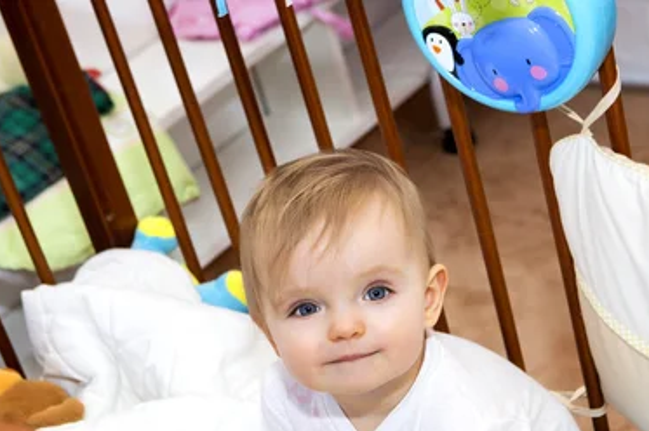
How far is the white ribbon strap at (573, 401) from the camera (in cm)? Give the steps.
Opposite edges: (551, 392), (606, 414)
Actual size ≈ 6.1 cm
Apparent size = √((606 − 551)² + (414 − 392)²) = 59 px
Focal length ≈ 1320 px
Depth = focal length × actual size / apparent size = 1320 × 6.1 / 59 = 136.5 cm
